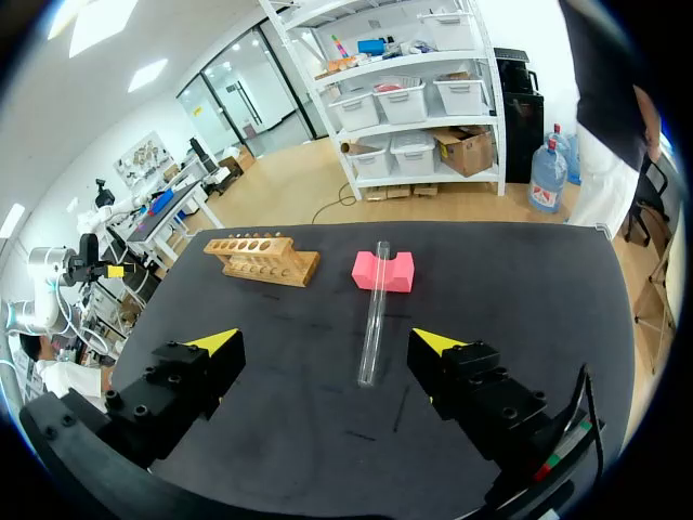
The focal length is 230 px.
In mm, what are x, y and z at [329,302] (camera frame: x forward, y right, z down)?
(345, -5, 77)

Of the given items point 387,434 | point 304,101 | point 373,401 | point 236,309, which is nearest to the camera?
point 387,434

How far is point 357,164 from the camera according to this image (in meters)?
1.603

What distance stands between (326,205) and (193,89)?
4.109m

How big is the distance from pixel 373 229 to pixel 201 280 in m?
0.444

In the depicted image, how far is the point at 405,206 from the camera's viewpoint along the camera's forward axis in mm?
1590

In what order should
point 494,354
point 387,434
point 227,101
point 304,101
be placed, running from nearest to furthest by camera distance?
point 494,354 → point 387,434 → point 304,101 → point 227,101

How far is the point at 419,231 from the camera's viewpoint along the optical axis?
0.371 meters

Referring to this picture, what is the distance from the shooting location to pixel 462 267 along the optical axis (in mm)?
294

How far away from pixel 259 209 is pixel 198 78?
3.427 metres

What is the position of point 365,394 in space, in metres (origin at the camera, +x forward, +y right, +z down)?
(0.232, 0.039, 0.169)

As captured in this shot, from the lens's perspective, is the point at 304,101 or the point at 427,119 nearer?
the point at 427,119

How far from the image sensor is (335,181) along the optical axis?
2.233 meters

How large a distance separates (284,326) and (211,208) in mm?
3554

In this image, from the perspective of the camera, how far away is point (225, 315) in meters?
0.408

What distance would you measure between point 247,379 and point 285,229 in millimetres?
344

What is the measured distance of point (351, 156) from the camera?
1.547 metres

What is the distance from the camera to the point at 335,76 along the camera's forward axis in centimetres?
109.9

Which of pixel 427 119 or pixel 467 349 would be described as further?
pixel 427 119

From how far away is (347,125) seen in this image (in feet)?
4.425

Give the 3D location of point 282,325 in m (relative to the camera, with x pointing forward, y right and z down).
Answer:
(0.348, -0.081, 0.117)

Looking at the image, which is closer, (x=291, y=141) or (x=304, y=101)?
(x=304, y=101)

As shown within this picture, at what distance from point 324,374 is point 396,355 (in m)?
0.096
